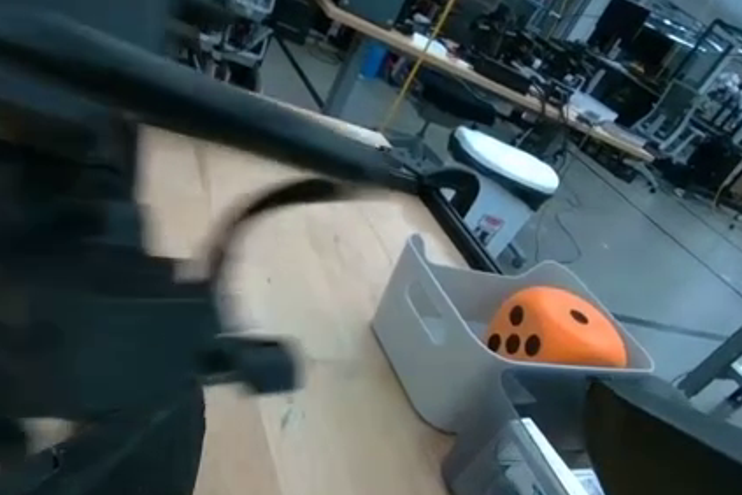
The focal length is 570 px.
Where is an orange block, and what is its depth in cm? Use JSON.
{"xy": [549, 327], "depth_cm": 42.3}
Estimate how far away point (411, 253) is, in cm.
41.9
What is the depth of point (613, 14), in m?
4.893
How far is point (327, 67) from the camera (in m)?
4.018
